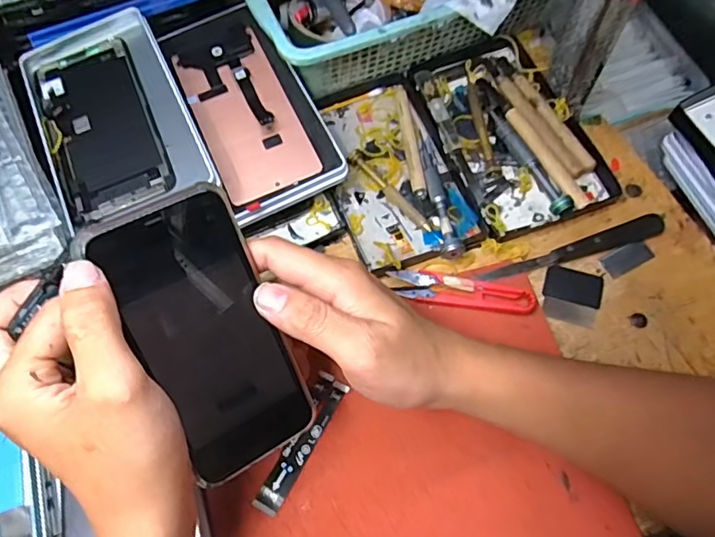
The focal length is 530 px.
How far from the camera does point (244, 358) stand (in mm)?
281

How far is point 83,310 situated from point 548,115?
1.241 feet

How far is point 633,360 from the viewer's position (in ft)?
1.21

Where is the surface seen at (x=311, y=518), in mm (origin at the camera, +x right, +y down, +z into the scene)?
(-29, 159, 324)

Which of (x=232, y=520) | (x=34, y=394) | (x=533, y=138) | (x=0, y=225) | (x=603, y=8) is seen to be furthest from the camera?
(x=533, y=138)

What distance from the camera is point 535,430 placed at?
0.29 m

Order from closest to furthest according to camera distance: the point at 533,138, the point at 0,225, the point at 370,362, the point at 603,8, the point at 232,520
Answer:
1. the point at 370,362
2. the point at 0,225
3. the point at 232,520
4. the point at 603,8
5. the point at 533,138

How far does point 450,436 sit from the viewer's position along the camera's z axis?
1.108 feet

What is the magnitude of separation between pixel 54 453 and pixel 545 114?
414 mm

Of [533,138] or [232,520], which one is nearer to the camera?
[232,520]

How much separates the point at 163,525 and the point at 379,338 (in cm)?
13.0

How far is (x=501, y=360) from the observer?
29.5 centimetres

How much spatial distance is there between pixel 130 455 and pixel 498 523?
22.6 cm

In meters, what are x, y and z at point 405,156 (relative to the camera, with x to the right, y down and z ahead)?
(0.038, -0.090, 0.435)

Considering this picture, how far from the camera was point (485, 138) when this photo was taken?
1.445ft

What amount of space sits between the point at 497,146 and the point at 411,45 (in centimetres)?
10.8

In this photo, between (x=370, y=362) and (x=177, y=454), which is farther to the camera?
(x=370, y=362)

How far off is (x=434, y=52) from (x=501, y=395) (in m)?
0.31

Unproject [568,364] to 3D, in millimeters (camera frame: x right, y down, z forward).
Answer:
(120, 55, 306)

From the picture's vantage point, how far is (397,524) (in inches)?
12.69

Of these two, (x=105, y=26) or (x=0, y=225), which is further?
(x=105, y=26)

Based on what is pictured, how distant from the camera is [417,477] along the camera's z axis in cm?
33.3

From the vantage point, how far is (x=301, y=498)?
329 millimetres
